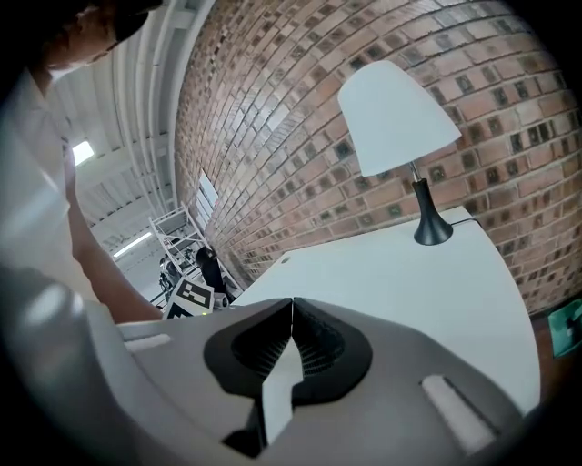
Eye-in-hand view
depth to the spot at x=189, y=157 (millimeters): 1065
the spot at x=234, y=298 → the spot at x=389, y=308 length (millimeters): 1609
viewer distance to the spot at x=342, y=152 (millimeters): 378
the spot at x=234, y=298 camera distance (millimeters): 1406
